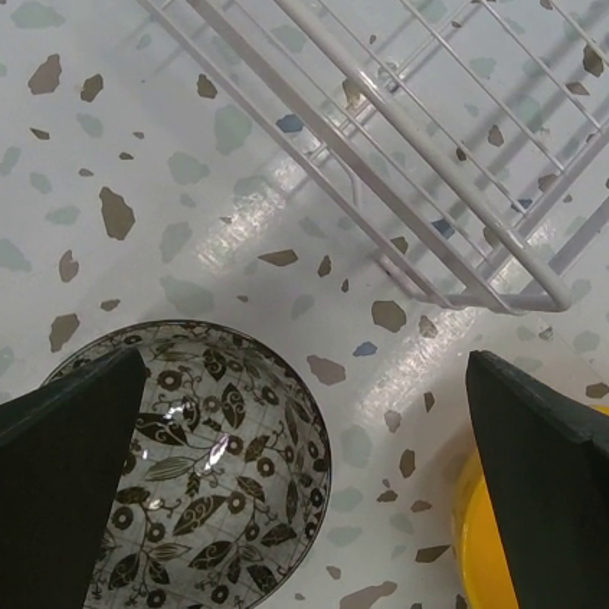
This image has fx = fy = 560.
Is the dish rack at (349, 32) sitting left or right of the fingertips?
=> right
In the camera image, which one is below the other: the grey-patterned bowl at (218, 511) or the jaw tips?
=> The grey-patterned bowl at (218, 511)
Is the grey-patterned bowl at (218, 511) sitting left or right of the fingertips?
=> left
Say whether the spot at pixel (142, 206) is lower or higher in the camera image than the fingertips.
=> Higher
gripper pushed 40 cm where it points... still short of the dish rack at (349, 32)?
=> No
